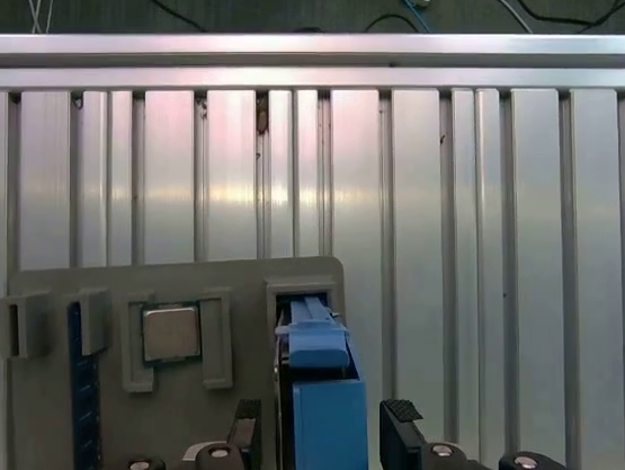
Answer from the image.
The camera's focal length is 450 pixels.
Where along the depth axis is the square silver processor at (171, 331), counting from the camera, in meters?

approximately 0.262 meters

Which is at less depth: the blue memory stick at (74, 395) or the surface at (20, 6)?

the blue memory stick at (74, 395)

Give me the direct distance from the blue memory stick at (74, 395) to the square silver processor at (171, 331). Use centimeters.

approximately 6.2 centimeters

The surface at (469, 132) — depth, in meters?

approximately 0.297 meters

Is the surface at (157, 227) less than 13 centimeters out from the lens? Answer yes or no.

no

